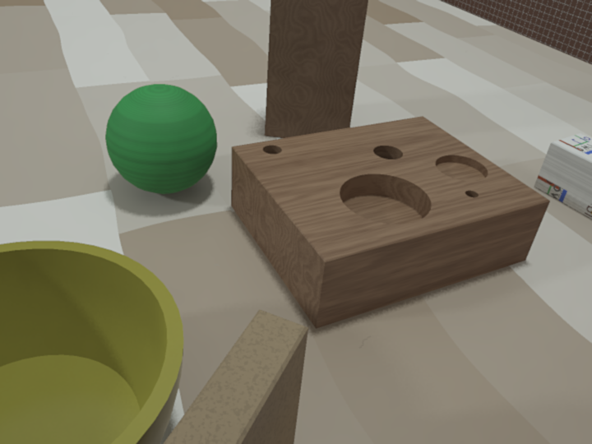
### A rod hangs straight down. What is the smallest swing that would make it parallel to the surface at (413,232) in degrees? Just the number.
88

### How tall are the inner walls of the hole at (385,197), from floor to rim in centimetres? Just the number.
1.2

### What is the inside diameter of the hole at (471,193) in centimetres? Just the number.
0.6

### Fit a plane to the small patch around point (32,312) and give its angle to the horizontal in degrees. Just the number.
72

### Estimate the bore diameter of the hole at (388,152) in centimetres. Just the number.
1.5

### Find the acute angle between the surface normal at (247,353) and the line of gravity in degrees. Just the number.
0

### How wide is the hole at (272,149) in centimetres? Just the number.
0.9

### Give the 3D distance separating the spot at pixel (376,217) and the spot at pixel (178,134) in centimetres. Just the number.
10.2

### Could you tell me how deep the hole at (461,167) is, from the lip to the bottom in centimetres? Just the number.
0.4

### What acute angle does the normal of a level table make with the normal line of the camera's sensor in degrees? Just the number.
55

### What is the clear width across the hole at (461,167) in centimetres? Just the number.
2.6

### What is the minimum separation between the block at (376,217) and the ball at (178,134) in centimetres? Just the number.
1.2

